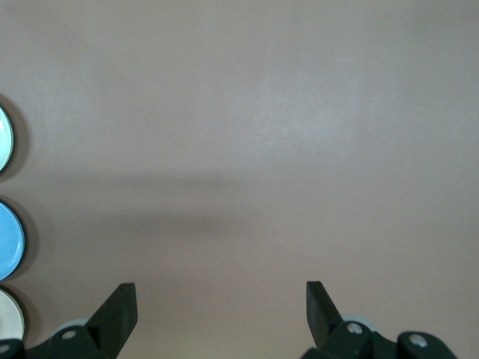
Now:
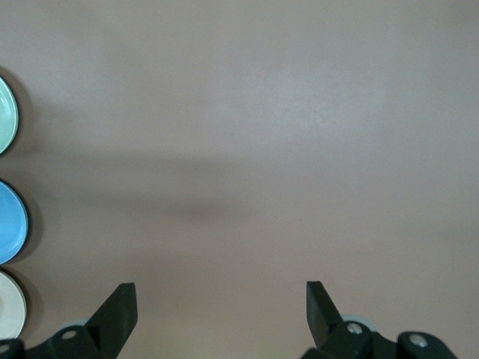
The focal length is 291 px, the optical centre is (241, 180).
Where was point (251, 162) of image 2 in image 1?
[236, 170]
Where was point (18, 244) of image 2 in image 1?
[15, 262]
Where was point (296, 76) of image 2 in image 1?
[273, 87]
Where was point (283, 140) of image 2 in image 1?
[265, 147]
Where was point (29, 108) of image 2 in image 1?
[23, 130]
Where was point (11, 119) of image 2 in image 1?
[7, 140]
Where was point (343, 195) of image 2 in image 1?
[326, 197]
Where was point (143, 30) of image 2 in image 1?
[128, 52]
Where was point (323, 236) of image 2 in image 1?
[310, 238]
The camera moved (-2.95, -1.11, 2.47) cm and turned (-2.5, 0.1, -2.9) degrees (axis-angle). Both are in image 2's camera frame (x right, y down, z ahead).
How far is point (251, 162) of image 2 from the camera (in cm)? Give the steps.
In image 1: (236, 170)
Lens distortion: small
With the camera's turn undone = (236, 170) rotated by (2.5, -0.1, 2.9) degrees = (236, 157)
Disparity in x = 236 - 251 = -15 px
Pixels from centre = 236 - 241 = -5 px
Depth = (focal length · move right - pixels from centre · move ahead) / disparity = (291 · (-2.95) - (-5) · 2.47) / (-15) = (-858.45 - (-12.35)) / (-15) = -846.1 / (-15) = 56.4 cm
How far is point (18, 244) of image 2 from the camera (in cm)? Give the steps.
In image 1: (15, 262)
Lens distortion: small
With the camera's turn undone = (15, 262) rotated by (2.5, -0.1, 2.9) degrees = (13, 237)
Disparity in y = 237 - 244 = -7 px, too small to triangulate
Estimated depth ≈ 58.4 cm
